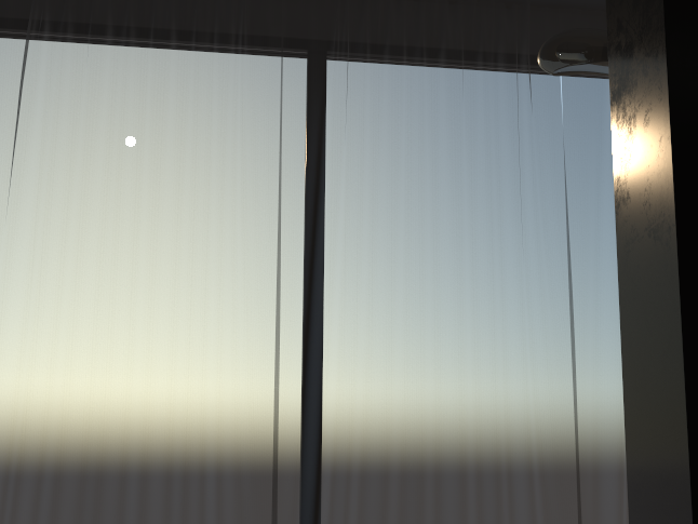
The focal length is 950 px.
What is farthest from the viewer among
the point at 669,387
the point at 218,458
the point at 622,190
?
the point at 218,458

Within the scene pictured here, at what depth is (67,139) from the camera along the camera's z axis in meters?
3.52

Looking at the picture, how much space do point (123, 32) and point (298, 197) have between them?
0.89 metres

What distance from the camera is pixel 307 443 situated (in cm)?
334

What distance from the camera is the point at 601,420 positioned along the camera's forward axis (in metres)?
3.47

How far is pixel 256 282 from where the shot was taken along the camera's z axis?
345 cm

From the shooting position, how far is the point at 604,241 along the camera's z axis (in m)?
3.62

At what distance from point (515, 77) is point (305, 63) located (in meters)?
0.81

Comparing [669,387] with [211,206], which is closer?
[669,387]

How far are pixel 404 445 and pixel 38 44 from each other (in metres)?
1.94

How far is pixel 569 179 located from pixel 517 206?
270 mm

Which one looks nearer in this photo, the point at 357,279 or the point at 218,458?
the point at 218,458

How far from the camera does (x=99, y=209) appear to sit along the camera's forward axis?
346cm

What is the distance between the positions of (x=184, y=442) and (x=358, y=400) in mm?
618

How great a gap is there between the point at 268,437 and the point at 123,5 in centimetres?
169

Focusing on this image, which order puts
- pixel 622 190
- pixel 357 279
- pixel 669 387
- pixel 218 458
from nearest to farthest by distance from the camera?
1. pixel 669 387
2. pixel 622 190
3. pixel 218 458
4. pixel 357 279

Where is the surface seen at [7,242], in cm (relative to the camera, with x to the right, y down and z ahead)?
(-116, -6, 333)

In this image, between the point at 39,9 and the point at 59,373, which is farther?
the point at 39,9

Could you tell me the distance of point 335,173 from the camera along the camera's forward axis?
3499mm

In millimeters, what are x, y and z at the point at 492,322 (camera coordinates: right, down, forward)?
(529, 223, 3476)

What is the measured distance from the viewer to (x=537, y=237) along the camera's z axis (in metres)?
3.56

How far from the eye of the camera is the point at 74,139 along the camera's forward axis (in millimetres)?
3538

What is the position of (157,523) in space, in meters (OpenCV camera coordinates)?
(-0.65, 0.88, 3.23)
